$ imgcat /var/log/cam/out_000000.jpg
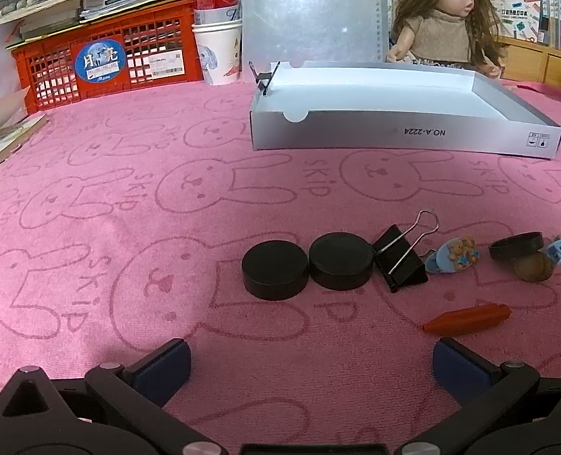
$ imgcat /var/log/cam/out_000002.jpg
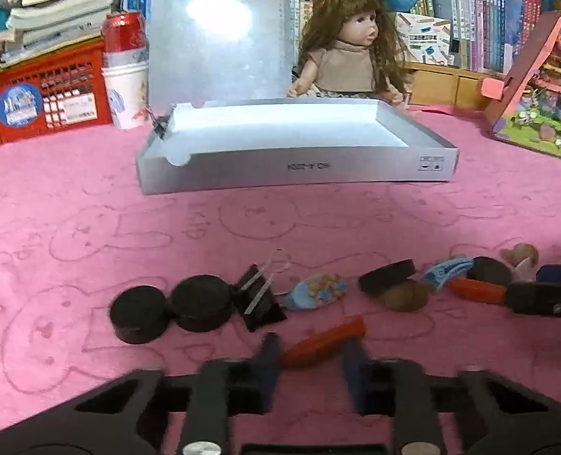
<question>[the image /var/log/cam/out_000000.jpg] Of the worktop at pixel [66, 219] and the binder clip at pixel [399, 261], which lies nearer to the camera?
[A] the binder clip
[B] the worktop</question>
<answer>[A]</answer>
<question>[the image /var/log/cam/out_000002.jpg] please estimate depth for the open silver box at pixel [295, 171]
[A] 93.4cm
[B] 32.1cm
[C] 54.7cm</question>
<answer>[B]</answer>
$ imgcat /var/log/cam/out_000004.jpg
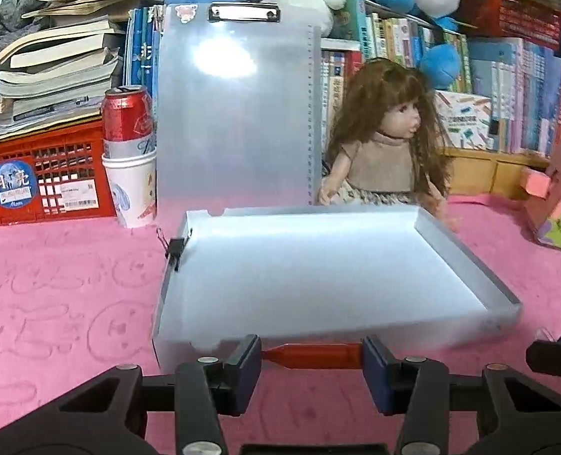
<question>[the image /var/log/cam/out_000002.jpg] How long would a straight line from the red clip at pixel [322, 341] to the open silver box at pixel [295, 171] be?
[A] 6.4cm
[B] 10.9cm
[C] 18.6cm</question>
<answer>[C]</answer>
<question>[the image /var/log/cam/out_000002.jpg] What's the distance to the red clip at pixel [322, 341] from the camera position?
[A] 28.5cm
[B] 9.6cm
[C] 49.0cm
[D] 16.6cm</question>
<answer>[D]</answer>
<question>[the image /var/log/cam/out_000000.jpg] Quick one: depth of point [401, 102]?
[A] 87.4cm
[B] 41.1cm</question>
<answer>[B]</answer>
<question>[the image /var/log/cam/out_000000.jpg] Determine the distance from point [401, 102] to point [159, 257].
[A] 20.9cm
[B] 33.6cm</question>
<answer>[B]</answer>
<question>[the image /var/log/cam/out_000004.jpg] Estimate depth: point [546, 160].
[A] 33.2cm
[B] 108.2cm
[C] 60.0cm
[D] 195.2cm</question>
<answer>[C]</answer>
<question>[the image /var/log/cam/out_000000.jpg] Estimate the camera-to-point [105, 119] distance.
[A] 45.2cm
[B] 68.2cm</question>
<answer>[A]</answer>
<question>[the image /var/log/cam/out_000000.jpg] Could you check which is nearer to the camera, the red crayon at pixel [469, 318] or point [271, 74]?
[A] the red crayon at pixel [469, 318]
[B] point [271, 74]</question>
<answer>[A]</answer>
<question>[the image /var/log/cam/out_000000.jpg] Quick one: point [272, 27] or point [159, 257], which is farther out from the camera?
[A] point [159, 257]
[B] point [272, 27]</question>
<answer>[B]</answer>
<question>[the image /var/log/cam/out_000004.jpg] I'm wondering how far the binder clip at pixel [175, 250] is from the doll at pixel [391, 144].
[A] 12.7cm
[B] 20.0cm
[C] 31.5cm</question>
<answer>[C]</answer>
